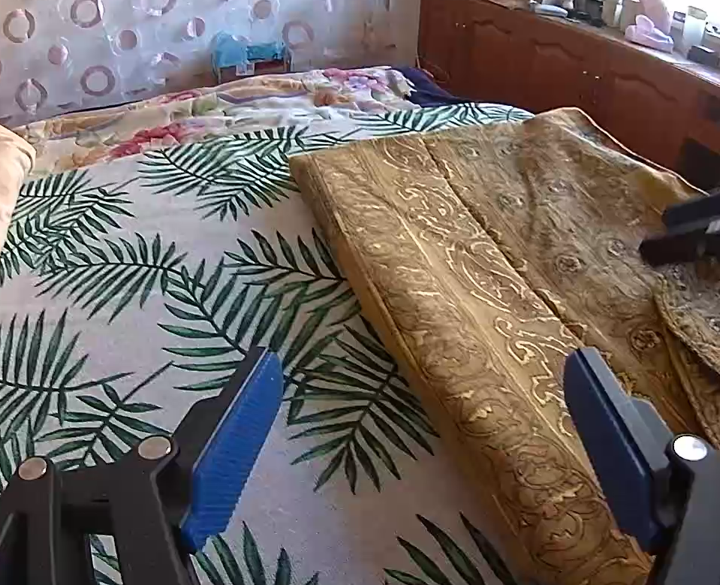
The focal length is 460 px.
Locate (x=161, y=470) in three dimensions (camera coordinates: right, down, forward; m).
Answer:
(-0.035, 0.032, 0.072)

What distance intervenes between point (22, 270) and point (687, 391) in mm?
389

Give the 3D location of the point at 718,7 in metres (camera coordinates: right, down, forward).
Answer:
(1.241, -0.985, 1.026)

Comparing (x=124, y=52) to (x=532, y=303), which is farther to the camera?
(x=124, y=52)

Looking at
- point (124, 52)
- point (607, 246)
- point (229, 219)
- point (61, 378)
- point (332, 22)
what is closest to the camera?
point (61, 378)

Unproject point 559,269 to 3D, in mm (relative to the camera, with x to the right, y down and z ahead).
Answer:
(114, -11, 249)

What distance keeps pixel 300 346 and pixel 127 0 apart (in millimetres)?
1878

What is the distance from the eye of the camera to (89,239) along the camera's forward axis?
0.917ft

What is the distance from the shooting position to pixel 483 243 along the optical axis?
263 millimetres

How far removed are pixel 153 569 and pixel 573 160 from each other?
1.206 ft

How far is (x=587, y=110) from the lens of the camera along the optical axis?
1304mm

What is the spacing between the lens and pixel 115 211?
305mm

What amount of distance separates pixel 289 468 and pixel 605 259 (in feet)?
0.69

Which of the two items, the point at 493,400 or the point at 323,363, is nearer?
the point at 493,400

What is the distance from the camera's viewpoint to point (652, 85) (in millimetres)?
1053

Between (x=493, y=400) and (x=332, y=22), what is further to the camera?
(x=332, y=22)

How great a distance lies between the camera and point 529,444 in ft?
0.49

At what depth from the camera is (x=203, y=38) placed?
1644mm

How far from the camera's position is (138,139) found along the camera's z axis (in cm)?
99.1

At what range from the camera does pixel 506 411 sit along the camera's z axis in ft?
0.54

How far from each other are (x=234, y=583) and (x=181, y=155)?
0.33 meters

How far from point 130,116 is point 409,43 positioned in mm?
1462

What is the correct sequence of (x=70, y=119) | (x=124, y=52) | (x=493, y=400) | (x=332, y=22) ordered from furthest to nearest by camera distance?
(x=332, y=22)
(x=124, y=52)
(x=70, y=119)
(x=493, y=400)
